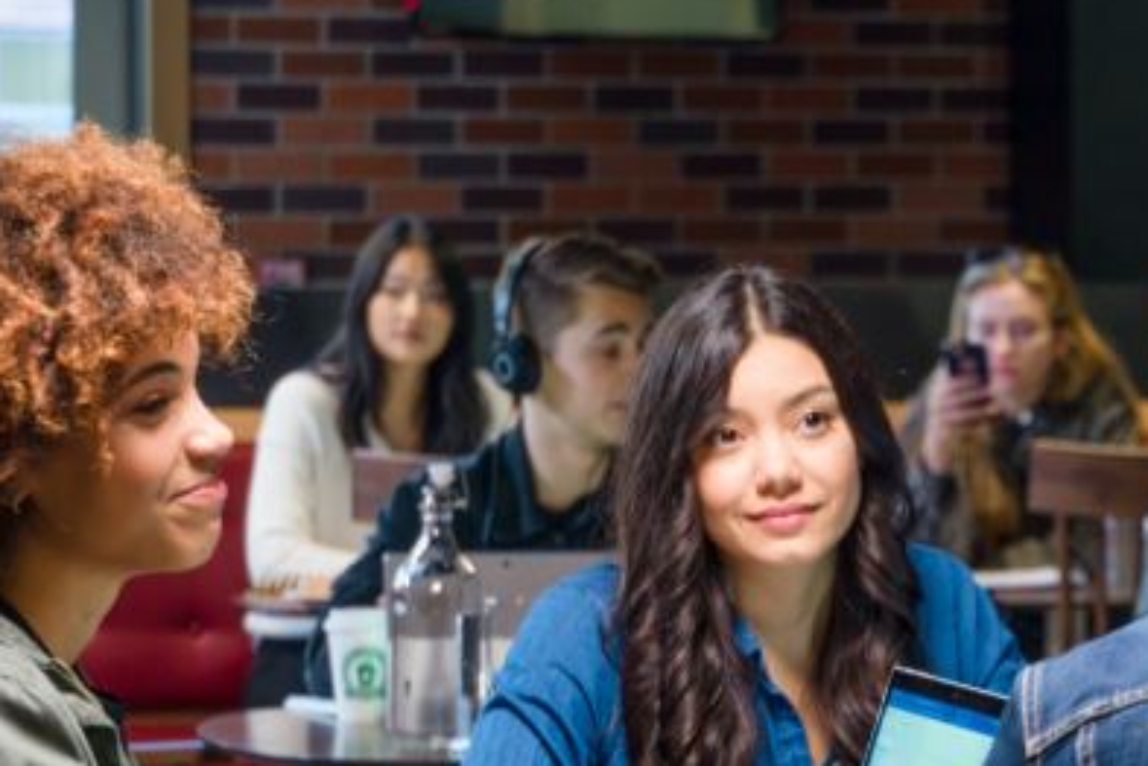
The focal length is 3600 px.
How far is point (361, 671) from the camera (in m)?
4.54
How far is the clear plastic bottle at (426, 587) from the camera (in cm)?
434.4
